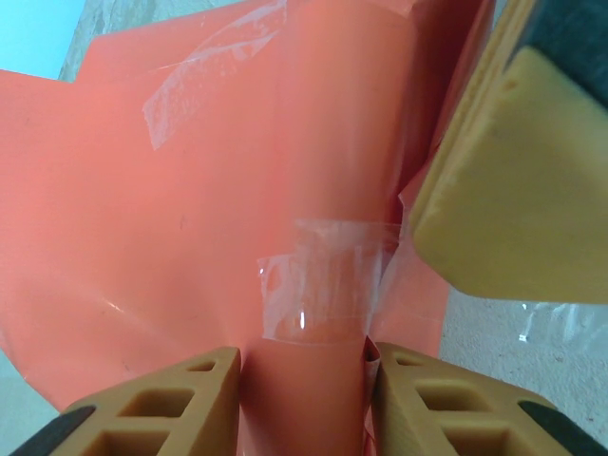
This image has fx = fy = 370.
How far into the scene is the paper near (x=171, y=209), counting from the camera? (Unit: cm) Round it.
12
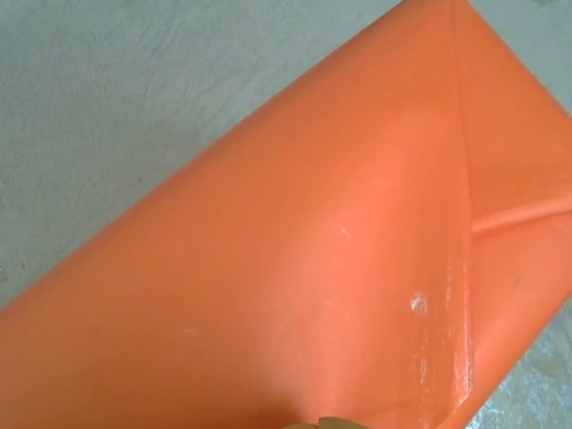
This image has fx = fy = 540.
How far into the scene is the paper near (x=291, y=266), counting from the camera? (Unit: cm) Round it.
9
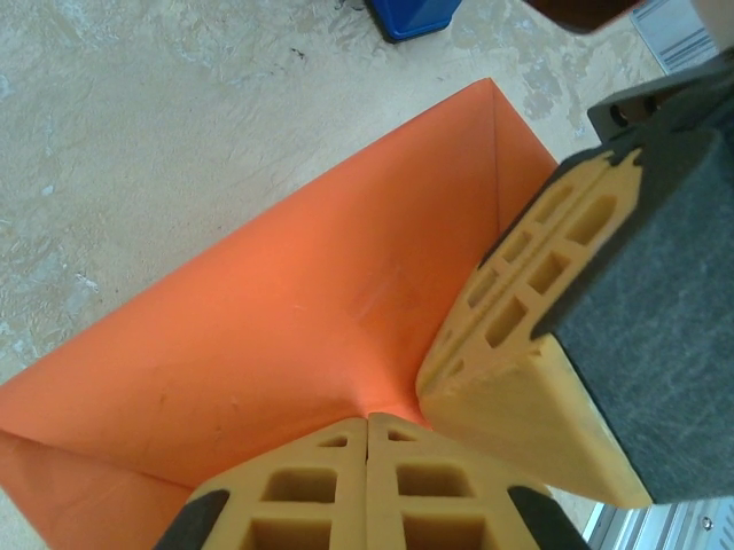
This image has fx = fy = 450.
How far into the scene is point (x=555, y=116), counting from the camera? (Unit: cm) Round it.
38
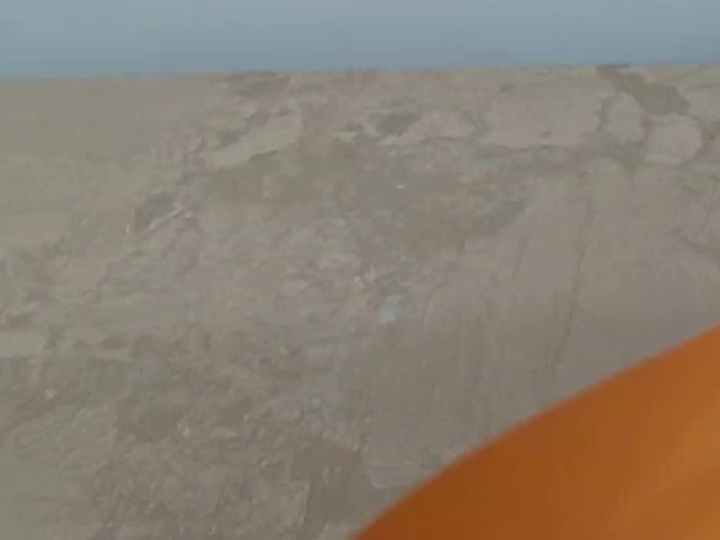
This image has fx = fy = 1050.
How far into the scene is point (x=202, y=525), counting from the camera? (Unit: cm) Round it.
29
